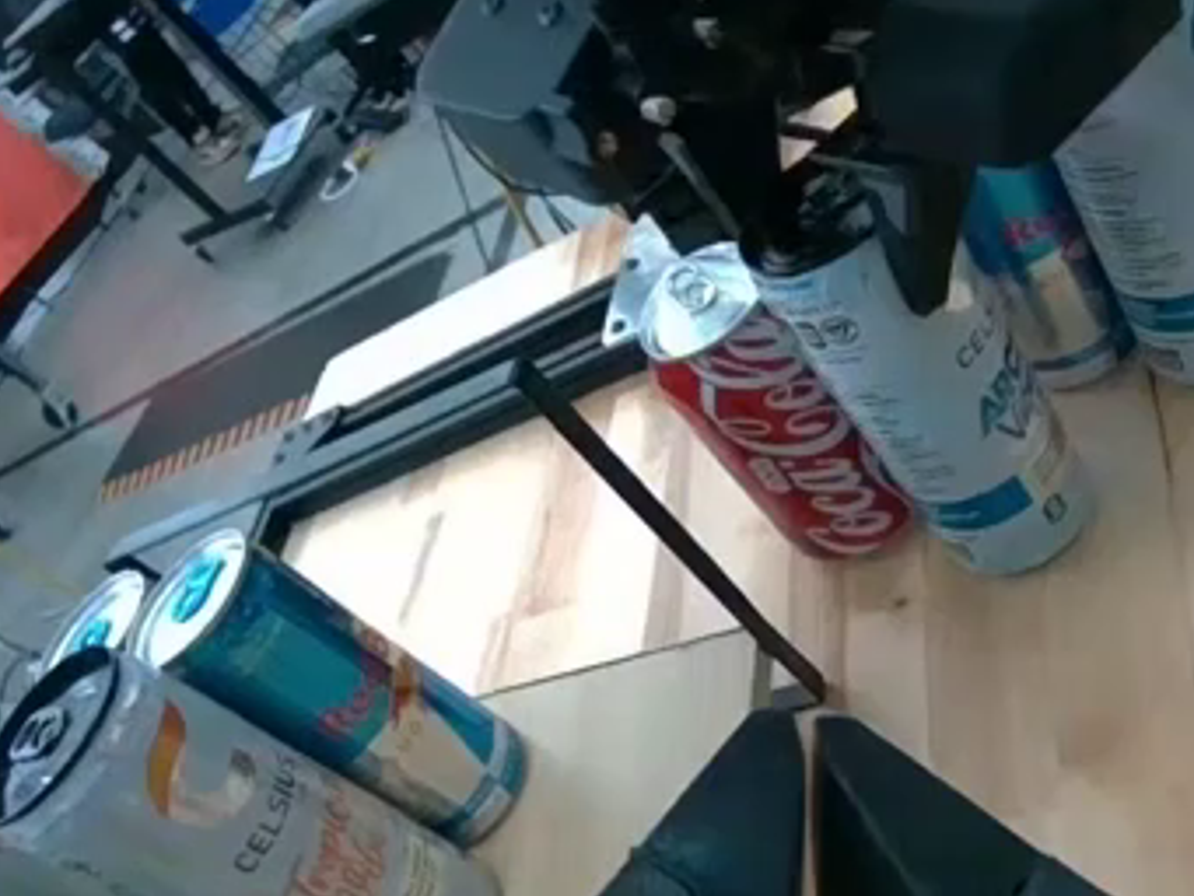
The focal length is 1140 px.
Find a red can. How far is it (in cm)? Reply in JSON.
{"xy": [733, 376], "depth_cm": 37.7}
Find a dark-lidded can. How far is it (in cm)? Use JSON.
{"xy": [1020, 218], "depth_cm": 38.4}
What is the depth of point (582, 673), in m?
0.434
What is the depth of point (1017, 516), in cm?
38.0
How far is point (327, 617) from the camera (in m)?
0.363
